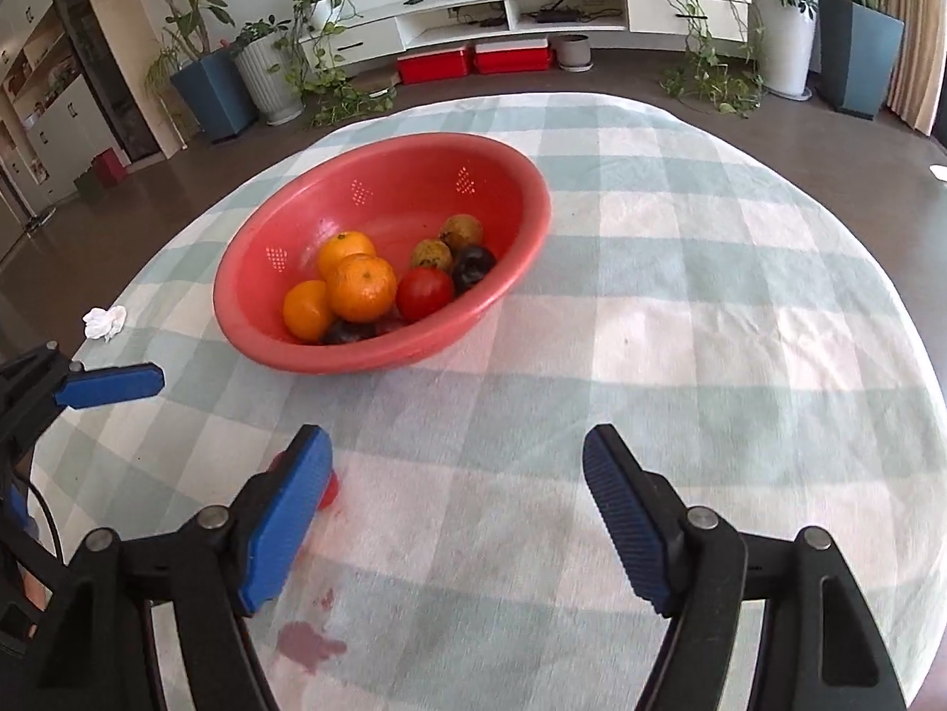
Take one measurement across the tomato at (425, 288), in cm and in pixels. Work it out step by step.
Physical size ≈ 3.2 cm
Edges: (397, 303), (449, 277)
Size in the image = √((449 - 397)² + (303 - 277)²) = 58 px
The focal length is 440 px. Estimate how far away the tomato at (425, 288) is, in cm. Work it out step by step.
Depth = focal length · physical size / size in the image = 440 · 3.2 / 58 = 24.3 cm
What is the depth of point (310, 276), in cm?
28.9
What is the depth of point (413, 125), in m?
0.442
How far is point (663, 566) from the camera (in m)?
0.064
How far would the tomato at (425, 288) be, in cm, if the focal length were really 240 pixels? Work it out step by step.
Depth = focal length · physical size / size in the image = 240 · 3.2 / 58 = 13.2 cm
